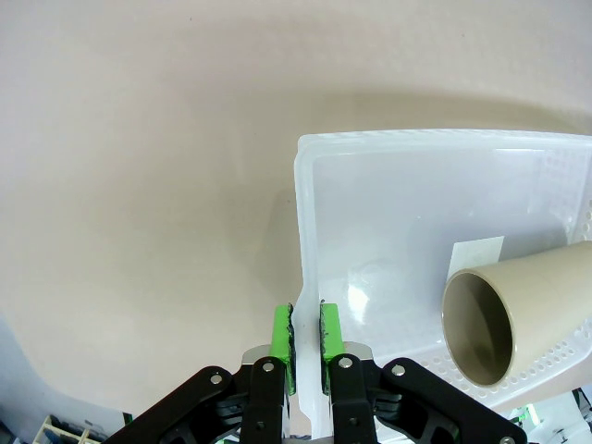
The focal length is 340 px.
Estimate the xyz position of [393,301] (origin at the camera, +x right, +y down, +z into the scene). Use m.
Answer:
(0.074, 0.051, 0.225)

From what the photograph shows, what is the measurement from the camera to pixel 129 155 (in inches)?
8.21

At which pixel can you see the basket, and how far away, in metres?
(416, 194), 0.188 metres

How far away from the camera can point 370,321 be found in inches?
8.94

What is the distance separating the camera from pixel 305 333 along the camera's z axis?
139 mm

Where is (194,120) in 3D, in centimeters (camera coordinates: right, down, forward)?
(-6.3, -7.2, 20.9)

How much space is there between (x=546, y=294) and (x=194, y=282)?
0.827 ft

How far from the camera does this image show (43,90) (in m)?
0.18

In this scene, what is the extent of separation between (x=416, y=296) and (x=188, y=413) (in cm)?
18.6

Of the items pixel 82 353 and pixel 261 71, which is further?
pixel 82 353

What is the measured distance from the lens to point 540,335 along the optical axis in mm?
157

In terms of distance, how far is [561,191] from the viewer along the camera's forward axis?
0.21 meters

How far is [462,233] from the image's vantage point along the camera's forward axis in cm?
21.4

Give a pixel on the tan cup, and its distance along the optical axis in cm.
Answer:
(518, 314), 15.6 cm

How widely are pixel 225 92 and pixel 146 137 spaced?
0.202ft

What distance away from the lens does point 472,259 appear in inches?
8.86

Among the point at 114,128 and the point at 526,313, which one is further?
the point at 114,128

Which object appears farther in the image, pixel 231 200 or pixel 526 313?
pixel 231 200

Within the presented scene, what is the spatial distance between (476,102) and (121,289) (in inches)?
12.60
